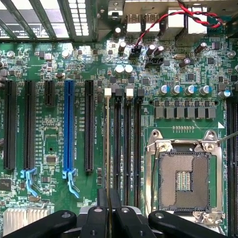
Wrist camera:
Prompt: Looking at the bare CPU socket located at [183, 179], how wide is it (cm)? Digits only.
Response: 5.0

